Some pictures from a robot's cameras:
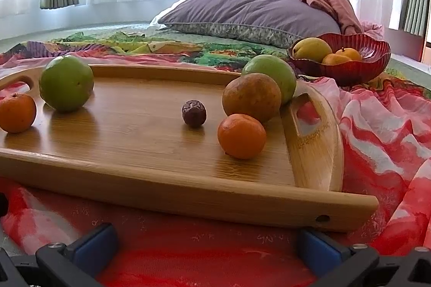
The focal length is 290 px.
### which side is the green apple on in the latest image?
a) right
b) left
b

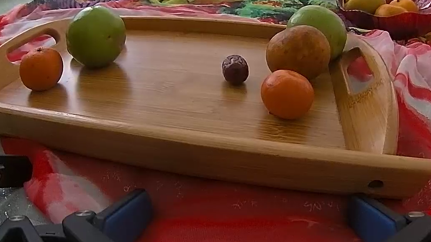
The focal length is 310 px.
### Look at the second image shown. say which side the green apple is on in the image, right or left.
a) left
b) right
a

